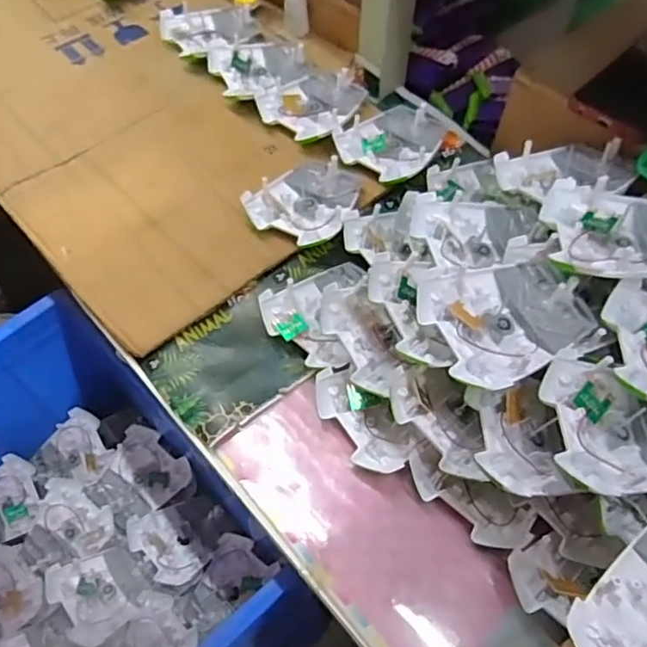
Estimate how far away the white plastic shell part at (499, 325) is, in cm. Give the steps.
Endpoints: (419, 323), (599, 323)
Actual size ≈ 12.8 cm
Size in pixels = 599 − 419 = 180 px
Focal length ≈ 580 px
Distance = focal length × actual size / size in pixels = 580 × 12.8 / 180 = 41.2 cm
